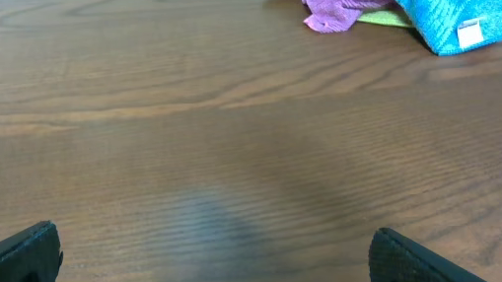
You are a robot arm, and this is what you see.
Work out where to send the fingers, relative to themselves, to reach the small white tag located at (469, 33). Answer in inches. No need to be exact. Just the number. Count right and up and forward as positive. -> [11, 1, 12]
